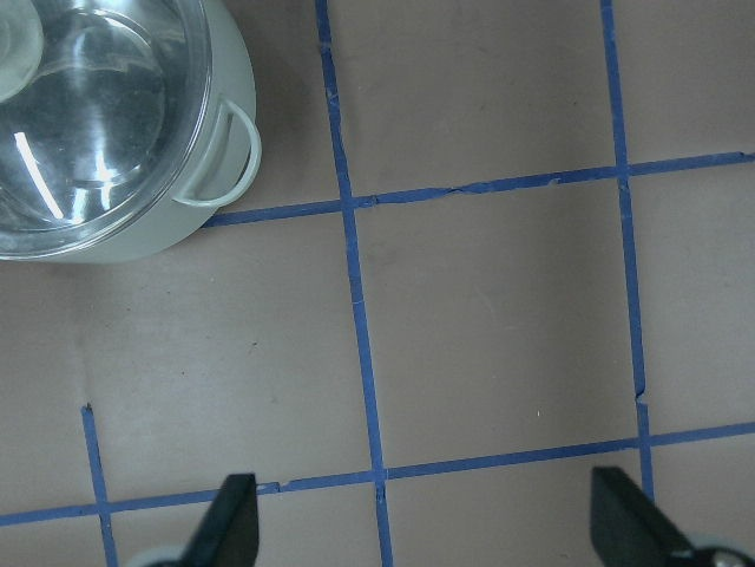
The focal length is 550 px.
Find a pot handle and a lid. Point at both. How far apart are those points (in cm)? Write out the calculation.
Pot handle: pixel (229, 111), depth ~ 34.3 cm
Lid: pixel (106, 77), depth ~ 42.2 cm
Difference across the image ~ 12.9 cm
Depth difference = 42.2 - 34.3 = 7.9 cm
Distance = sqrt(difference across the image**2 + depth difference**2) = sqrt(12.9**2 + 7.9**2) = 15.1 cm
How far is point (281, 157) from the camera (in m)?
0.459
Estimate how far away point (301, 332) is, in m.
0.470
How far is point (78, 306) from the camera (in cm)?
46.5
